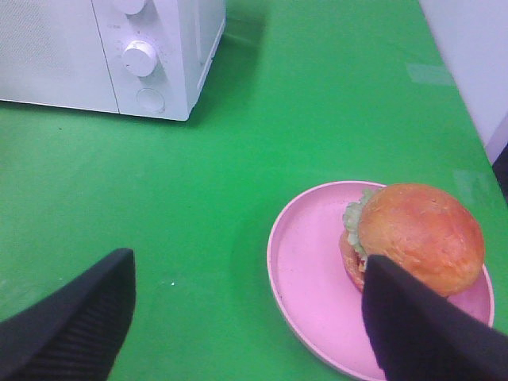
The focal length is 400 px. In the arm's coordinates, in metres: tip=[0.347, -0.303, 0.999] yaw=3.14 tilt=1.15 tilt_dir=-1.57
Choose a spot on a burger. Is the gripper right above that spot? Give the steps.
Burger: at (413, 233)
Where the gripper would land: below the image
Gap right in the image ~ 0.127 m
Gap up in the image ~ 0.125 m
Image right, in the arm's axes = (cos(yaw), sin(yaw)) = (cos(3.14), sin(3.14)) = (-1.000, 0.002)
Image up, in the arm's axes = (-sin(yaw), cos(yaw)) = (-0.002, -1.000)
Move = gap right * image right + gap up * image up = 0.127 * (-1.000, 0.002) + 0.125 * (-0.002, -1.000) = (-0.127, -0.125) m
Goal = tip + move = (0.347, -0.303) + (-0.127, -0.125) = (0.220, -0.428) m
Length of the move = sqrt((-0.127)**2 + (-0.125)**2) = 0.178 m
Lined up (within 0.02 m)? 0.178 >= 0.02, so no
